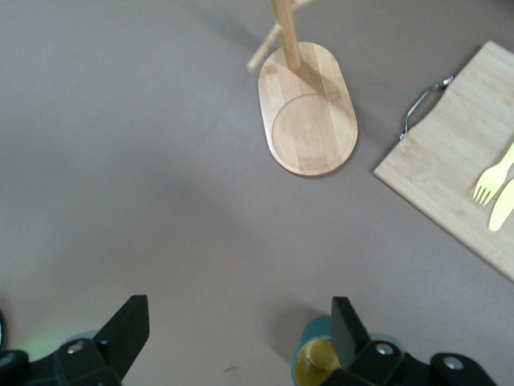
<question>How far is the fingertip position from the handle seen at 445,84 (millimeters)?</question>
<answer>about 450 millimetres</answer>
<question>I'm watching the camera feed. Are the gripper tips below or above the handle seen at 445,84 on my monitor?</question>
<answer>below</answer>
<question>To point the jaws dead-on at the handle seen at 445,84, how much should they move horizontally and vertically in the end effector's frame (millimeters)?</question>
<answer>right 275 millimetres and up 198 millimetres</answer>
